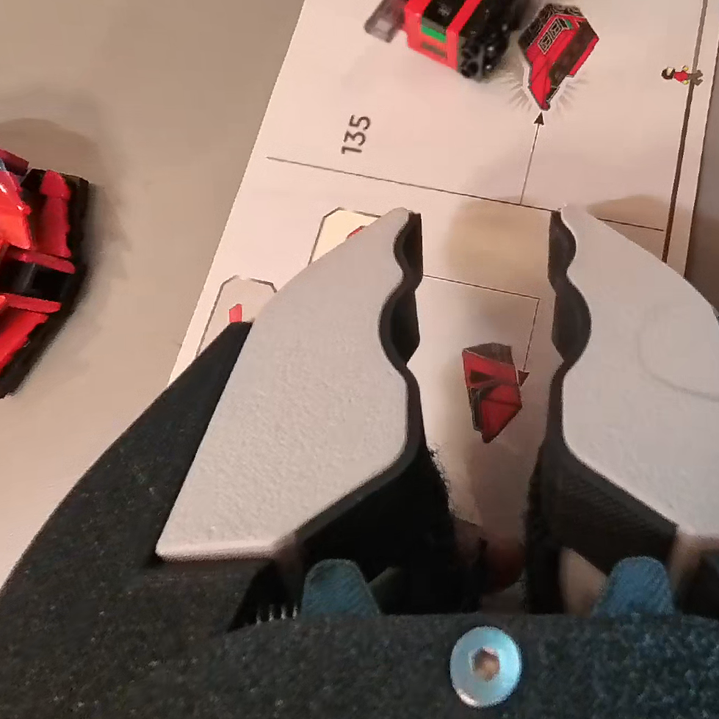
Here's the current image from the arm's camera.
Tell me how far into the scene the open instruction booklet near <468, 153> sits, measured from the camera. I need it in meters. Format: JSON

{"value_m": 0.157}

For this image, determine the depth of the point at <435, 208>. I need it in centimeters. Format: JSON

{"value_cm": 15.9}

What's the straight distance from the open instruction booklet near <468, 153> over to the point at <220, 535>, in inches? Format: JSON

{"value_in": 4.8}

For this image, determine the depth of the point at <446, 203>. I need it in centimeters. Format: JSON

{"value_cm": 15.8}

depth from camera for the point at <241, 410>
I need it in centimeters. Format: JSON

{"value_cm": 8.7}

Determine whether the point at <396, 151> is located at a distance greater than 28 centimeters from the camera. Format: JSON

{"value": false}

